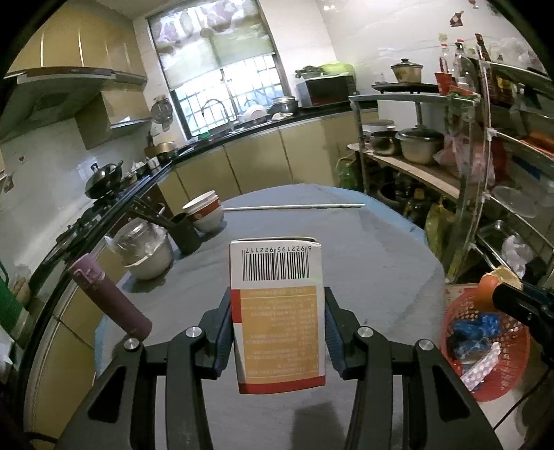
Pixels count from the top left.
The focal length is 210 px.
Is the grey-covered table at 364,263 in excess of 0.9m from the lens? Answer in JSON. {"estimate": false}
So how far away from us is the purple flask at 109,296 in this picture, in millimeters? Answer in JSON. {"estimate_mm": 307}
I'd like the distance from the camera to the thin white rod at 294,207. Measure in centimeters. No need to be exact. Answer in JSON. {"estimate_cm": 63}
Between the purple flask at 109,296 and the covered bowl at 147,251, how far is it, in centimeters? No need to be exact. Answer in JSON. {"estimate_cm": 20}
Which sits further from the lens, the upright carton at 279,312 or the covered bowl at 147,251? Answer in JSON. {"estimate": "covered bowl"}
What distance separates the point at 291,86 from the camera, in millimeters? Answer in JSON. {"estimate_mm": 1687}
